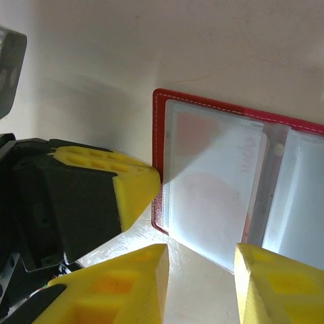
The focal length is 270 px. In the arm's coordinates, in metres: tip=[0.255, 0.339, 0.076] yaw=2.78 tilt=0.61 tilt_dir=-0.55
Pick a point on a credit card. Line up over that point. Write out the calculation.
Credit card: pixel (207, 182)
Where the gripper would land: (261, 198)
Offset right in the image ≈ -0.032 m
Offset up in the image ≈ 0.000 m
Image right, in the arm's axes = (cos(yaw), sin(yaw)) = (cos(2.78), sin(2.78)) = (-0.935, 0.354)
Image up, in the arm's axes = (-sin(yaw), cos(yaw)) = (-0.354, -0.935)
Move = offset right * image right + offset up * image up = -0.032 * (-0.935, 0.354) + 0.000 * (-0.354, -0.935) = (0.030, -0.011) m
Target = tip + move = (0.255, 0.339) + (0.030, -0.011) = (0.285, 0.328) m
Length of the move = sqrt(0.030^2 + (-0.011)^2) = 0.032 m
Lined up already (within 0.02 m)? 0.032 >= 0.02, so no
